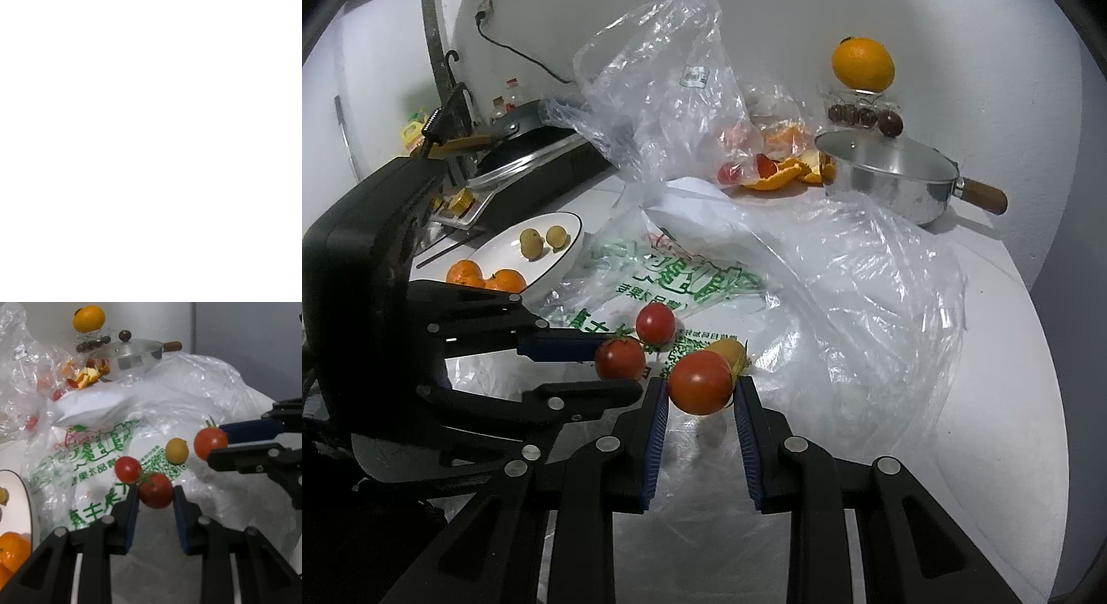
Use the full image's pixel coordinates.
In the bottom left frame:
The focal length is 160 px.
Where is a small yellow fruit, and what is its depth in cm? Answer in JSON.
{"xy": [176, 450], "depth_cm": 15.5}
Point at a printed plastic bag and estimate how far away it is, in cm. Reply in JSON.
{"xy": [93, 464], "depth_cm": 17.6}
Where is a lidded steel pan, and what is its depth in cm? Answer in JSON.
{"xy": [135, 352], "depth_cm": 28.7}
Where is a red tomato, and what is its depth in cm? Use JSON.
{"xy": [155, 493], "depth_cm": 10.7}
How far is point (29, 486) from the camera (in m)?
0.147
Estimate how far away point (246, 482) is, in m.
0.148
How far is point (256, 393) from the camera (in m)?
0.270
